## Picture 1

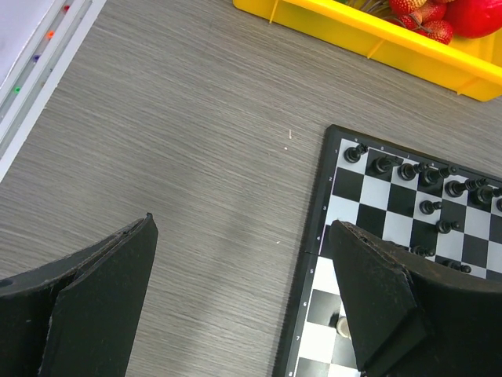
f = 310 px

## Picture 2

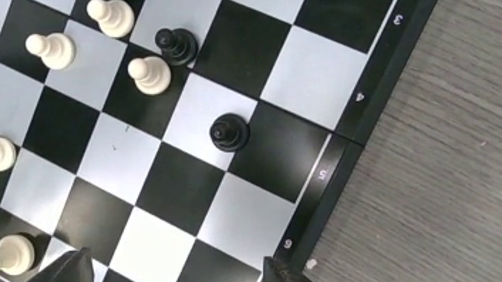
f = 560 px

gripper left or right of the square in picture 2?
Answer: Right
